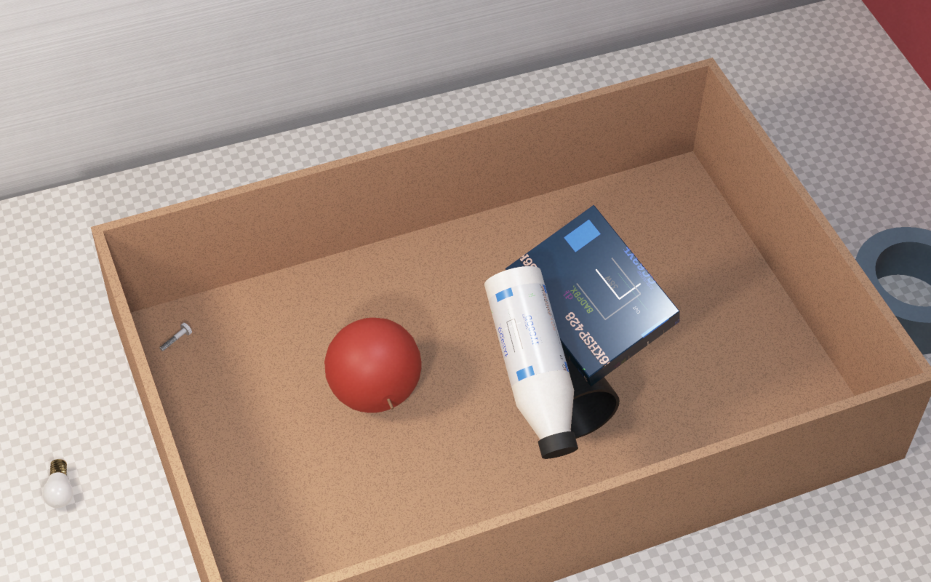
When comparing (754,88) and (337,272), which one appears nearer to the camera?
(337,272)

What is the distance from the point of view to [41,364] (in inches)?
57.25

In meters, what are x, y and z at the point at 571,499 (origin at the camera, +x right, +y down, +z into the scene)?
(0.081, 0.159, 1.237)

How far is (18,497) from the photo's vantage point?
1.37m

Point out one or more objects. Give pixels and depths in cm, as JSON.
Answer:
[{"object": "bolt", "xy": [177, 336], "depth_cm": 146.3}, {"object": "bottle", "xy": [534, 356], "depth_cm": 129.6}]

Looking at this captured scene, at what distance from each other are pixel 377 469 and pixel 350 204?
0.26 metres

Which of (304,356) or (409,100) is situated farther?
(409,100)

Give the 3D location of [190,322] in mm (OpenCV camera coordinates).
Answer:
(-251, 29, 1483)

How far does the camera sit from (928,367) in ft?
4.33

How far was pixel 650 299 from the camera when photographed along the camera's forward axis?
1.35 metres

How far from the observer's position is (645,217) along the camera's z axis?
61.93 inches

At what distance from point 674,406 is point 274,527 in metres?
0.37

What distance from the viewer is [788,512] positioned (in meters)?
1.37

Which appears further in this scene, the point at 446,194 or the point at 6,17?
the point at 446,194

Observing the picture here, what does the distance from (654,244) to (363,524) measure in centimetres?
40.9

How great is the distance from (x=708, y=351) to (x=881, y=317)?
6.84 inches

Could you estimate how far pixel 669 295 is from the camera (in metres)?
1.51

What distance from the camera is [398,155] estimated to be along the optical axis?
146.7cm
